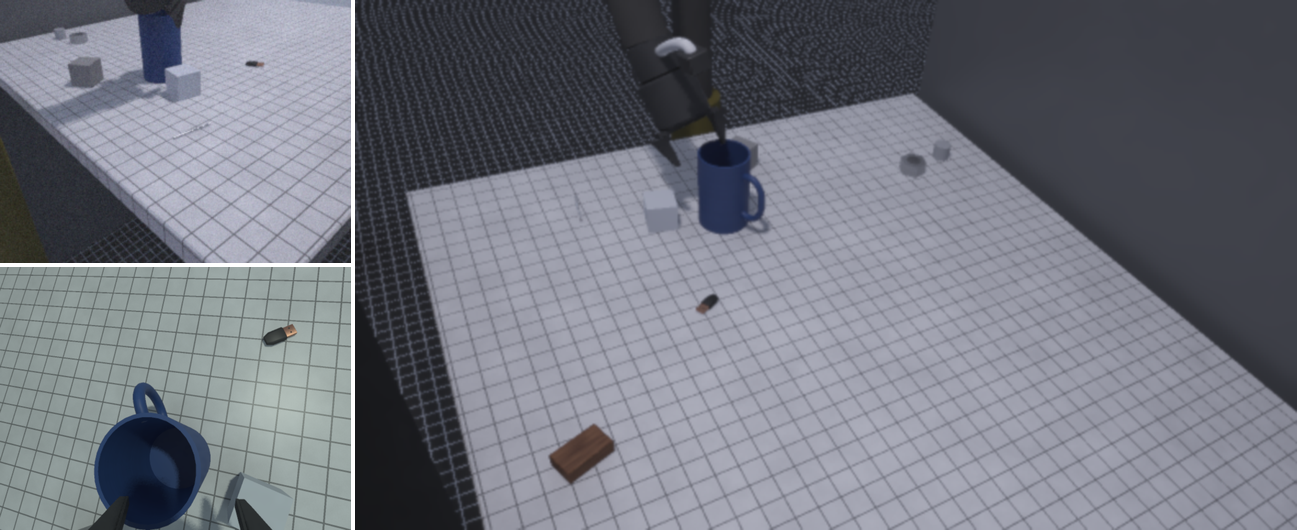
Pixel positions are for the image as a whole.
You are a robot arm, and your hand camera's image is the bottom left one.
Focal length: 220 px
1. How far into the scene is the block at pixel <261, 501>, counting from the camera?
18.8 cm
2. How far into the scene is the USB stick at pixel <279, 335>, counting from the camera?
24.7 cm
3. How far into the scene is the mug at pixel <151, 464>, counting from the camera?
25.2 cm
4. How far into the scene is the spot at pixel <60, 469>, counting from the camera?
27.9 cm
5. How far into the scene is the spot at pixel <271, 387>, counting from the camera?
24.5 cm
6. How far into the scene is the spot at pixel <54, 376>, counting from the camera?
30.8 cm
